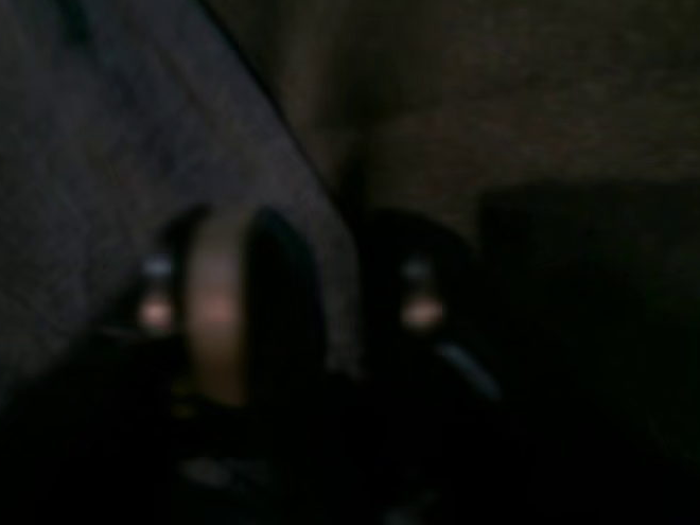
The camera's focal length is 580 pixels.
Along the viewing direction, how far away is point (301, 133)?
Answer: 10.9 cm.
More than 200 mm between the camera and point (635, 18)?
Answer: No.
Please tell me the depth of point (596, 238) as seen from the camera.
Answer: 10.0 cm.
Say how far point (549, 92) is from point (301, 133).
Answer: 4.4 cm.
